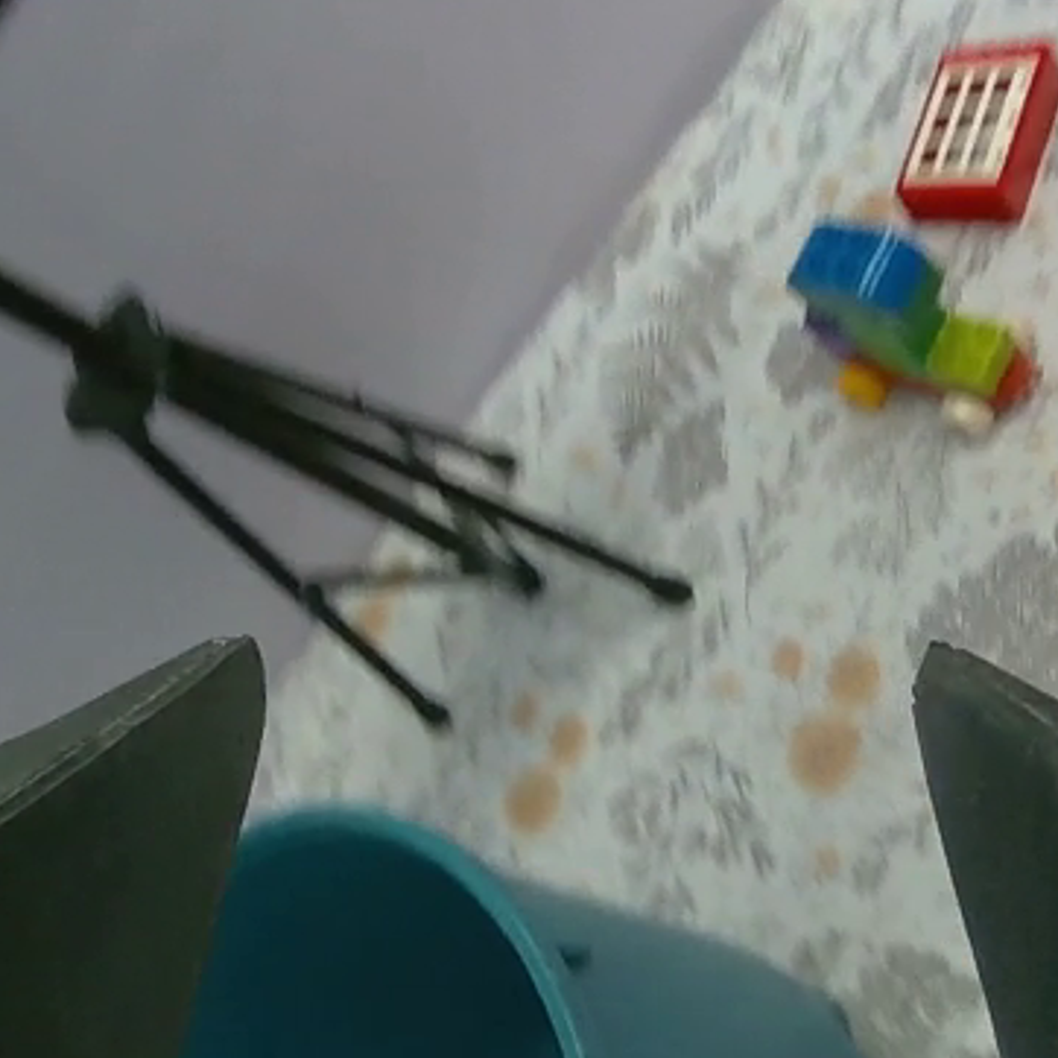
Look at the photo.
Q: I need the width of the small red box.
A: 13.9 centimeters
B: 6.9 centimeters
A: B: 6.9 centimeters
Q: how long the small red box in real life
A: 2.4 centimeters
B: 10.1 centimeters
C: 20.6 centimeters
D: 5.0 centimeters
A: B: 10.1 centimeters
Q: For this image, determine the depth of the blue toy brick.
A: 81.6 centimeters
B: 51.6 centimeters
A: B: 51.6 centimeters
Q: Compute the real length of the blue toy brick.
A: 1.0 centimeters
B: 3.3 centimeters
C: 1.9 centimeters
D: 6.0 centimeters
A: D: 6.0 centimeters
